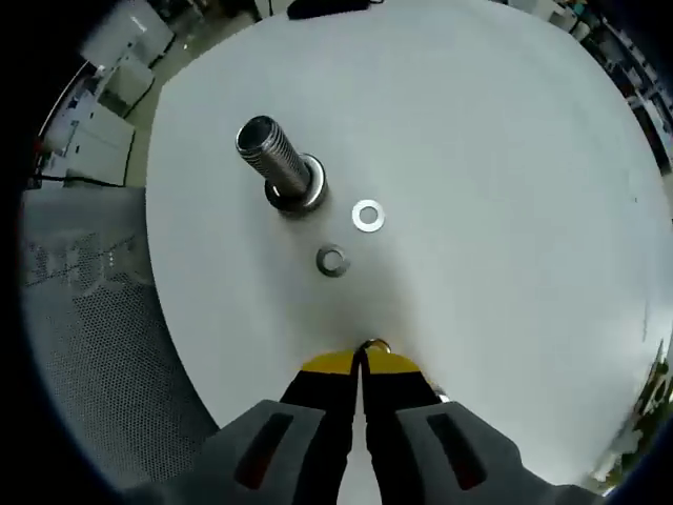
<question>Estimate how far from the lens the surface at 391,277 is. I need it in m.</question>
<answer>roughly 0.124 m</answer>
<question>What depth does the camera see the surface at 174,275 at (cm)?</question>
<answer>roughly 13.5 cm</answer>
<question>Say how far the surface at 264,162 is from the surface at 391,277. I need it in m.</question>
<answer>roughly 0.088 m</answer>
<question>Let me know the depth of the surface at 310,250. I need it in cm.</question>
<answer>roughly 12.9 cm</answer>
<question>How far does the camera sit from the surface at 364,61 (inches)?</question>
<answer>roughly 5.6 in</answer>
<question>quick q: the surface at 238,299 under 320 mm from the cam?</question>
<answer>yes</answer>
